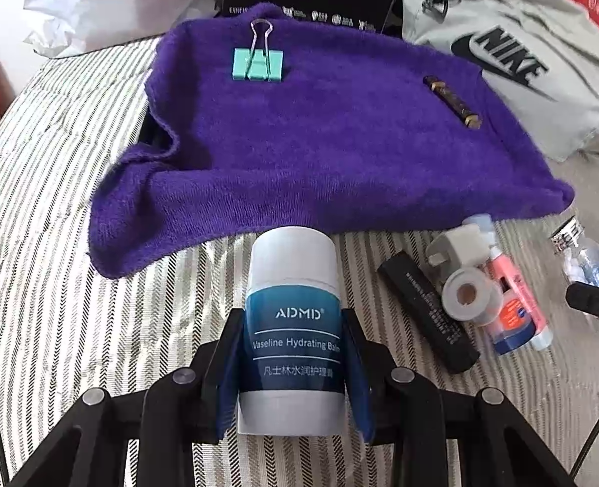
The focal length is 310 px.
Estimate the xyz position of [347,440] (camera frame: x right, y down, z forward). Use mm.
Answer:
(23, 93, 123)

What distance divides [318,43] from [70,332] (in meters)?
0.312

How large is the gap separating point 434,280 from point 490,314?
4.2 cm

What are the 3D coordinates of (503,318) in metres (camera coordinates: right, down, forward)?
(0.123, 0.045, 0.152)

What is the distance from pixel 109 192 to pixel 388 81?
271 mm

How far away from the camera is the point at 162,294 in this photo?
0.143m

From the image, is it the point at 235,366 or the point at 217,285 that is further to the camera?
the point at 217,285

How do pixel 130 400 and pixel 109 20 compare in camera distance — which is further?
pixel 109 20

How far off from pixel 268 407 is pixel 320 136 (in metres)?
0.178

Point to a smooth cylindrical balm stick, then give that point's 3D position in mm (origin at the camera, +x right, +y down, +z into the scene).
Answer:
(292, 333), at (-2, 28, 92)

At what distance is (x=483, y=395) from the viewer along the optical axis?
64mm

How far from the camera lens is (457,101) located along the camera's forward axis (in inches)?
10.48

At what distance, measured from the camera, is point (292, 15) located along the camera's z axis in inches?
11.98

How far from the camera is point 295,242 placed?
10.9 centimetres

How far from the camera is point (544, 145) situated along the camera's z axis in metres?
0.288

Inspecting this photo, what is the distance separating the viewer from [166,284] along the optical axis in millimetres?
146

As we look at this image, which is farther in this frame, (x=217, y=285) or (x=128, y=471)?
(x=217, y=285)

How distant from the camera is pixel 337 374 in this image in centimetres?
9.3
